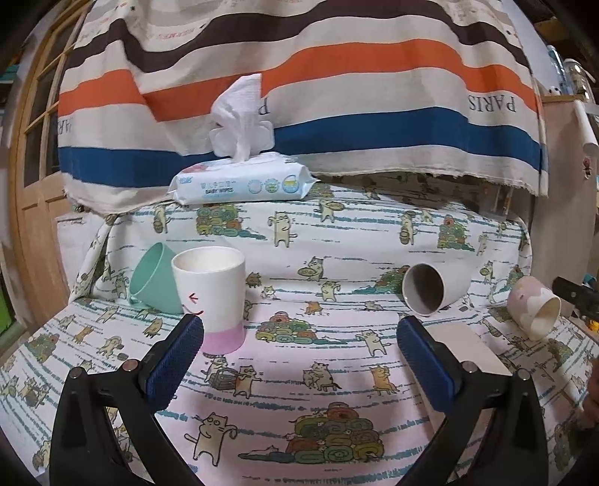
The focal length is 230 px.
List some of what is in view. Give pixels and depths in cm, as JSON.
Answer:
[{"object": "cat-print cloth", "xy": [300, 373], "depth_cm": 21.0}, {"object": "striped cloth", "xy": [300, 94], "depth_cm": 32.3}]

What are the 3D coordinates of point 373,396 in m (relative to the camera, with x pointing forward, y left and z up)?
(0.177, -0.071, -0.139)

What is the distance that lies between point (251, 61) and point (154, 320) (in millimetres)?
453

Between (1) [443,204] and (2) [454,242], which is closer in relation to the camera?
(2) [454,242]

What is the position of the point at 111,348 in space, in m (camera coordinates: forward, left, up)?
(0.196, 0.233, -0.124)

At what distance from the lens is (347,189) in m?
0.423

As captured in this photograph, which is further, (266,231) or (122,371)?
(266,231)

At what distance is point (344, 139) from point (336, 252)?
19.2 centimetres

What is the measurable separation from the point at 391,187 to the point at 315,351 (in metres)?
0.385

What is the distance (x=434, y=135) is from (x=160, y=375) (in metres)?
0.401

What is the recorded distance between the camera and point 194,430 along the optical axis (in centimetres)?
13.0

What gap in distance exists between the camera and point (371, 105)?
31.4cm

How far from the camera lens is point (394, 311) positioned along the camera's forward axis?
1.042 ft

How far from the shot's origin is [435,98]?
0.253m

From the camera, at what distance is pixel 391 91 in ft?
0.968

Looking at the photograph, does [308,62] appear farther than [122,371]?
Yes

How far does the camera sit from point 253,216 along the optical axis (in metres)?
0.326

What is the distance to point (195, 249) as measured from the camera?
24.4cm
